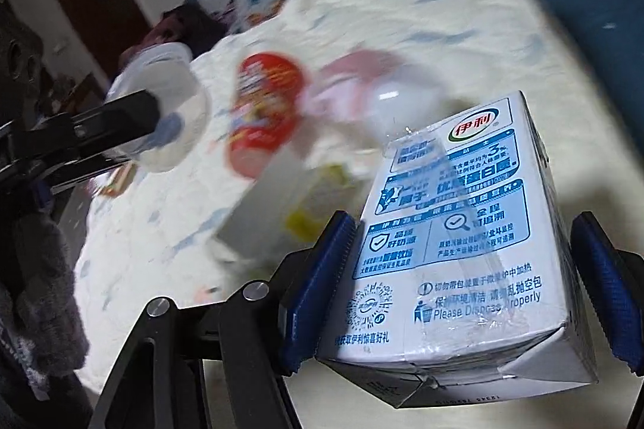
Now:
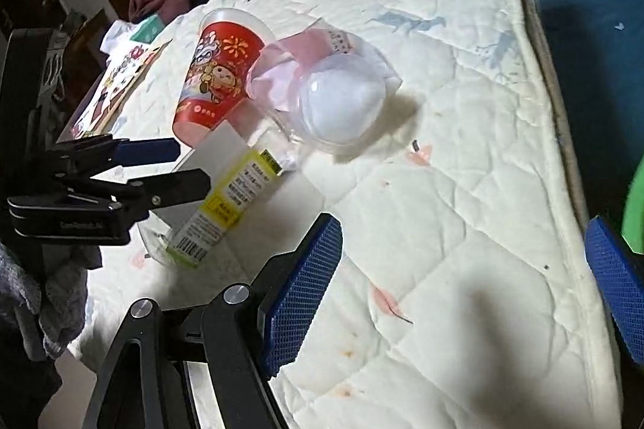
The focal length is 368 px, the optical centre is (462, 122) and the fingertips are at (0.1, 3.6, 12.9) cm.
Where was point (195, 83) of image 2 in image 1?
[247, 111]
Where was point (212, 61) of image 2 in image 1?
[262, 89]
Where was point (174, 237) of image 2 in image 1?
[255, 258]
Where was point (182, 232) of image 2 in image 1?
[263, 252]
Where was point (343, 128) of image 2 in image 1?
[416, 130]
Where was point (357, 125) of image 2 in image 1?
[428, 126]
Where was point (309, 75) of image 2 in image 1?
[374, 88]
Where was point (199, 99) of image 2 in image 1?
[254, 126]
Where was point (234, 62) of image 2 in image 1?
[285, 88]
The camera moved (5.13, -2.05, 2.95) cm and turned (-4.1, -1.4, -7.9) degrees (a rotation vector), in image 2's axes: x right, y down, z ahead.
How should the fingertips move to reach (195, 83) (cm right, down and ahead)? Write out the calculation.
In image 1: (247, 111)
Lens distortion: too large to triangulate
Estimated depth: about 24.5 cm
Right of the camera: about -22.2 cm
Down from the camera: about -3.2 cm
Offset = (right, down, depth) - fingertips = (-22.2, -3.2, 24.5) - (0.1, 3.6, 12.9) = (-22.3, -6.8, 11.6) cm
Between the fingers? no
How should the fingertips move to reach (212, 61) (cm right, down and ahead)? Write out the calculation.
In image 1: (262, 89)
Lens distortion: too large to triangulate
Estimated depth: about 25.7 cm
Right of the camera: about -21.3 cm
Down from the camera: about -5.1 cm
Offset = (right, down, depth) - fingertips = (-21.3, -5.1, 25.7) - (0.1, 3.6, 12.9) = (-21.4, -8.7, 12.8) cm
Between the fingers? no
